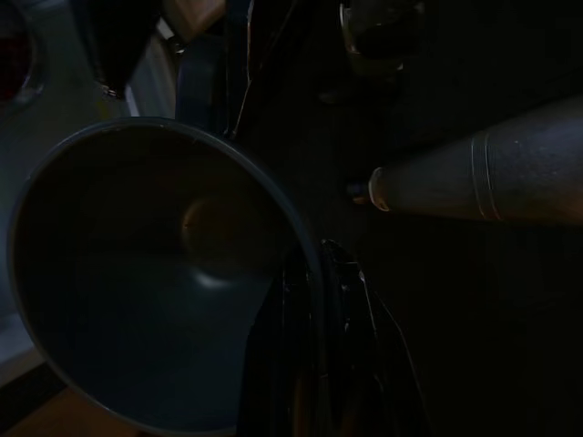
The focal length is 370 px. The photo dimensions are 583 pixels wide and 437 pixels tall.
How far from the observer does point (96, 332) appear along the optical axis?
0.11m

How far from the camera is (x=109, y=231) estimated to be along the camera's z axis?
0.386 ft

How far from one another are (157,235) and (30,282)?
45 millimetres

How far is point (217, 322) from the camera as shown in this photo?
5.30 inches

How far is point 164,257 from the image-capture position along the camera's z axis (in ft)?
0.45

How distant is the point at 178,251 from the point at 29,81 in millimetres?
540

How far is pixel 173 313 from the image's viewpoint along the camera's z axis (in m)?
0.13

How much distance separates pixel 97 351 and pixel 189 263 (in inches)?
1.78

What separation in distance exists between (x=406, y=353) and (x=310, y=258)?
0.087 feet

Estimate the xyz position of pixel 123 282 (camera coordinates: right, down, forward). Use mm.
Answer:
(-56, 23, 124)

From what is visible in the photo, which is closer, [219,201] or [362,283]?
[362,283]

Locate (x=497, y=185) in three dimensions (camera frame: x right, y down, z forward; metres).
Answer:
(0.153, -0.021, 0.271)

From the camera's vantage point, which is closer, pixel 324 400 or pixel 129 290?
pixel 324 400

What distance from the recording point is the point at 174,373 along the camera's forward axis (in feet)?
0.37

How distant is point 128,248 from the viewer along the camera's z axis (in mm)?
127

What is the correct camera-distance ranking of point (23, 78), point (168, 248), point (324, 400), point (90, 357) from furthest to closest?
point (23, 78), point (168, 248), point (90, 357), point (324, 400)

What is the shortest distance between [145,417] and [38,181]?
0.206 feet

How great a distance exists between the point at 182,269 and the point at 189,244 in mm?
10

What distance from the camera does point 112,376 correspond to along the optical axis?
0.10 meters

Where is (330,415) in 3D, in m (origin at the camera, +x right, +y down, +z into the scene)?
(0.007, 0.038, 0.068)

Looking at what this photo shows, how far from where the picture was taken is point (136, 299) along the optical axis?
0.13 metres

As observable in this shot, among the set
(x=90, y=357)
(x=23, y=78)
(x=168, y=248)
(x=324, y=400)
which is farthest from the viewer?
(x=23, y=78)

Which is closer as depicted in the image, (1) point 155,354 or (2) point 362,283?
(2) point 362,283
